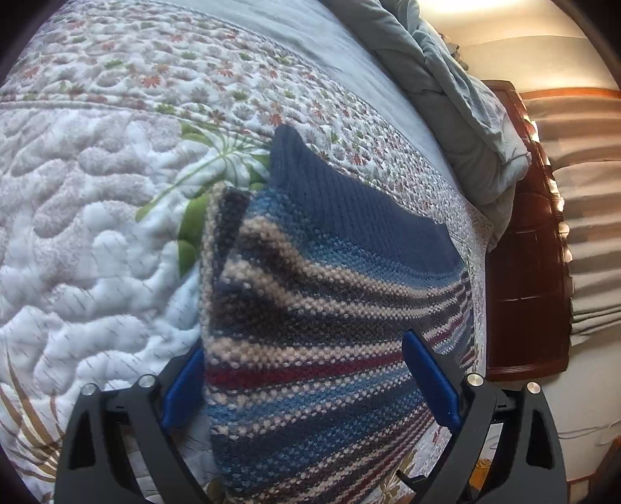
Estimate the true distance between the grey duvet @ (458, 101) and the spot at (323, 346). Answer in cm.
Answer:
about 69 centimetres
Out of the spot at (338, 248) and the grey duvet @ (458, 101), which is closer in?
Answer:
the spot at (338, 248)
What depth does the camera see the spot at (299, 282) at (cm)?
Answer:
about 11 centimetres
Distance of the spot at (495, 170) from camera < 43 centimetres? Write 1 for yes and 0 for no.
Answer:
0
